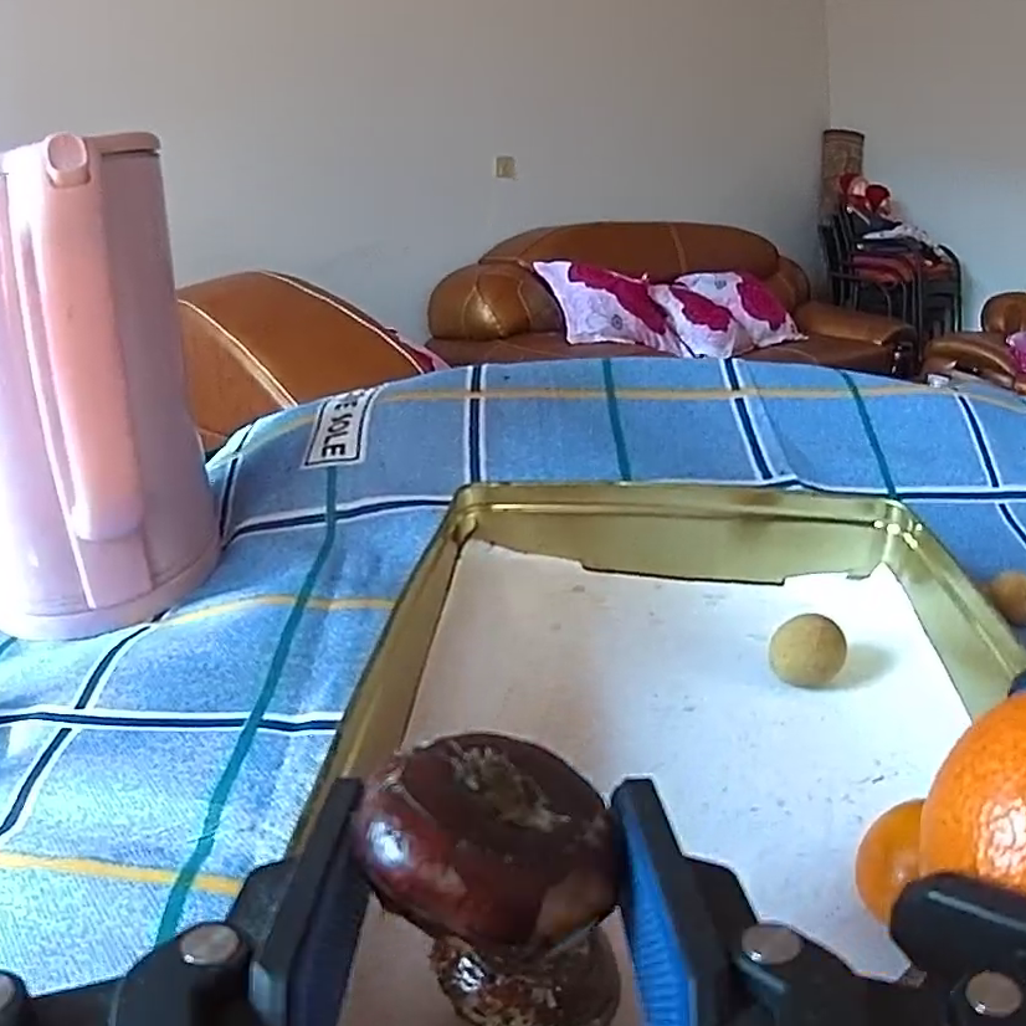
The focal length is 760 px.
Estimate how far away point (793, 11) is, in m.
3.042
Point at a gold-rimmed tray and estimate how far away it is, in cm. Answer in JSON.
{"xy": [686, 503], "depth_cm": 30.8}
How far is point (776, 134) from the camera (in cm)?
333.8
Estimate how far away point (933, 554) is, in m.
0.257
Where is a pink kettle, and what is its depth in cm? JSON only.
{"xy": [67, 393], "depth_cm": 23.2}
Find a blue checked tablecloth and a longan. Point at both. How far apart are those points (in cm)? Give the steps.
Blue checked tablecloth: at (139, 753), depth ≈ 24.6 cm
Longan: at (808, 647), depth ≈ 24.6 cm
Difference across the image ≈ 23.6 cm
Depth difference = 24.6 - 24.6 = 0.0 cm
Straight-line distance = sqrt(difference across the image^2 + depth difference^2) = sqrt(23.6^2 + 0.0^2) = 23.6 cm
